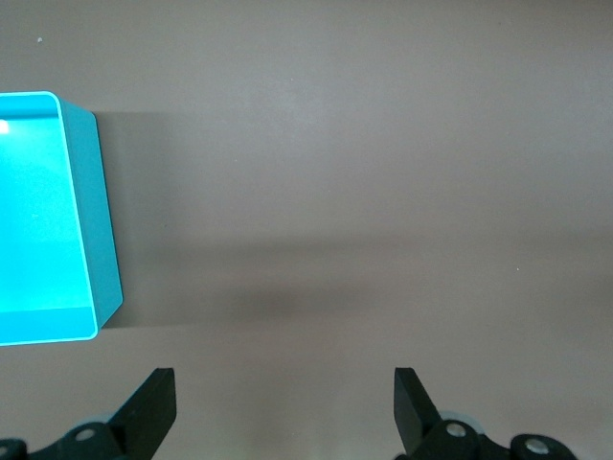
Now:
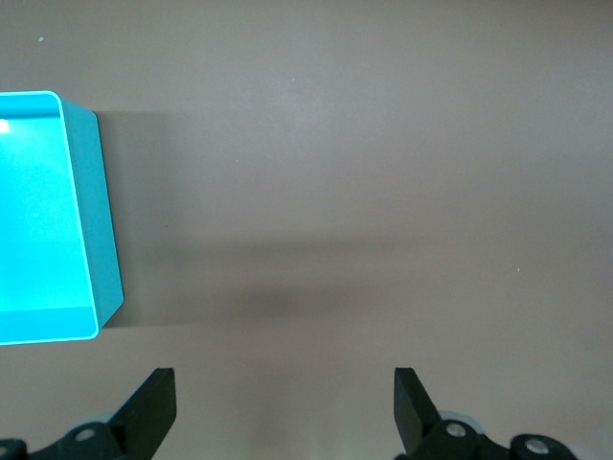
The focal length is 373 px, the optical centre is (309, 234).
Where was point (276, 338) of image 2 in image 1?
[275, 338]
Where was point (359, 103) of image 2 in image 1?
[358, 102]
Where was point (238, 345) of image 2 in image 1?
[237, 345]
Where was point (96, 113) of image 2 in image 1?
[94, 113]
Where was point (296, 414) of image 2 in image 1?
[296, 414]
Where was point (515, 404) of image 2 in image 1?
[515, 404]
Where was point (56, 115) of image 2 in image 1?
[55, 116]
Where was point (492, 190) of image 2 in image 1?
[492, 189]
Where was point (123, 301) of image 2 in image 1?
[122, 301]
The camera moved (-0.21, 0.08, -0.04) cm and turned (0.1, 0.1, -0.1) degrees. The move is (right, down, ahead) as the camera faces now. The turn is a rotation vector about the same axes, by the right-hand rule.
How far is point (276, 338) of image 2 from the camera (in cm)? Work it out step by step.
Match in image 1: (275, 338)
Lens distortion: small
Corrected for the turn = (275, 338) rotated by (-0.1, -0.1, 0.1) degrees = (274, 339)
Shift in x = 274 - 276 = -2 px, too small to triangulate
Estimated depth ≈ 63.0 cm
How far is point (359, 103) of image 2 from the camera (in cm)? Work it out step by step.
Match in image 1: (358, 102)
Lens distortion: small
Corrected for the turn = (358, 102) rotated by (-0.1, -0.1, 0.1) degrees = (358, 103)
Shift in x = 358 - 359 = -1 px, too small to triangulate
Estimated depth ≈ 55.8 cm
